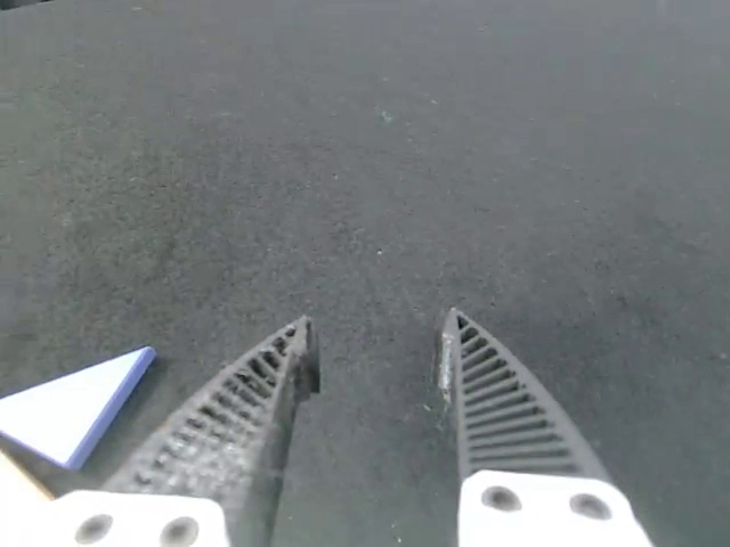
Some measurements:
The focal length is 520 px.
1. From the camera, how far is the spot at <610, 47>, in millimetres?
Around 304 millimetres
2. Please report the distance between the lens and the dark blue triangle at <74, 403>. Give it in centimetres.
Around 18.6 centimetres
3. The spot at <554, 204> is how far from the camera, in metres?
Around 0.243 metres
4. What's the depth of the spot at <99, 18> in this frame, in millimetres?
Around 339 millimetres
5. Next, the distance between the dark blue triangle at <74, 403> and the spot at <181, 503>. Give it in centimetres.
Around 13.5 centimetres
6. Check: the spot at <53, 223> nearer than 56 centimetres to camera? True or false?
True
